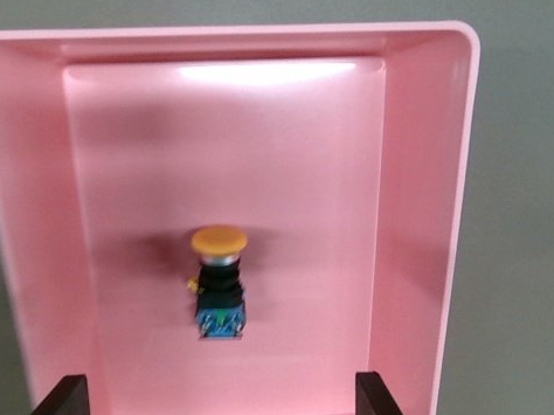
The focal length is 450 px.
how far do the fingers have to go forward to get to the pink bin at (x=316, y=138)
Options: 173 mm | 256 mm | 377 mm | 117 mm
173 mm
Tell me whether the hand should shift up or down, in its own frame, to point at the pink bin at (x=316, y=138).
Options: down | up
up
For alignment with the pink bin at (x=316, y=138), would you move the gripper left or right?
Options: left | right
right
